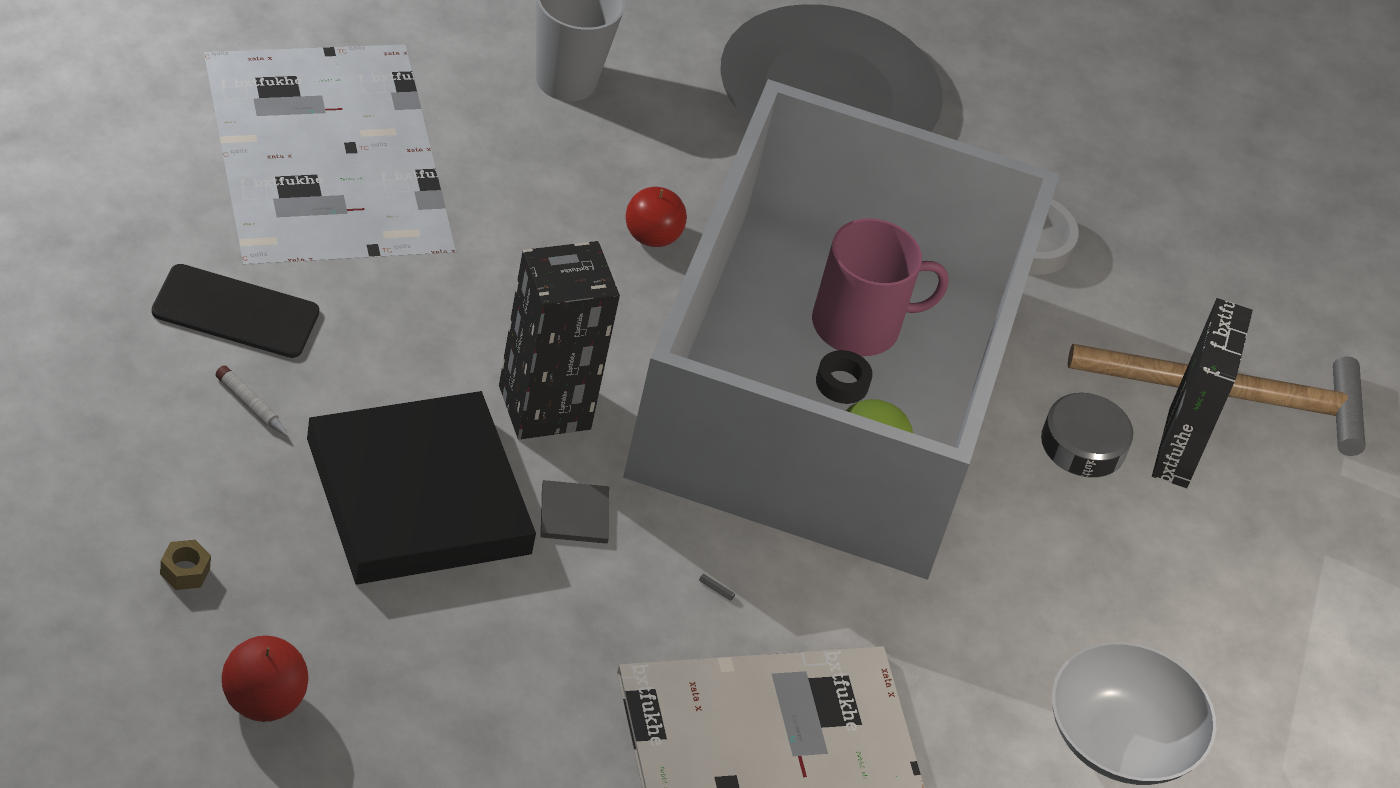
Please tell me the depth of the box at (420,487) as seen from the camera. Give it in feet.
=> 9.3 feet.
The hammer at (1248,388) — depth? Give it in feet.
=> 10.1 feet.
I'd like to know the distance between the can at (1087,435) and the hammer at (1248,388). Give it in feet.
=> 0.7 feet.
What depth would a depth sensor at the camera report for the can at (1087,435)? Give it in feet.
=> 9.8 feet.
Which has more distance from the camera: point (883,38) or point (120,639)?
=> Point (883,38).
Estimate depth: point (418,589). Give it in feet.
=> 9.2 feet.
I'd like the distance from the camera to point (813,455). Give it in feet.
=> 9.2 feet.
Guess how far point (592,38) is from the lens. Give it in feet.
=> 10.4 feet.
